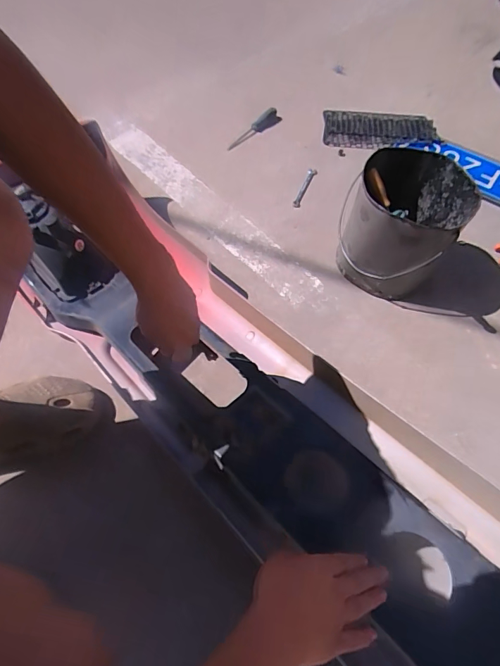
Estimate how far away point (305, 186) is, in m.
1.067
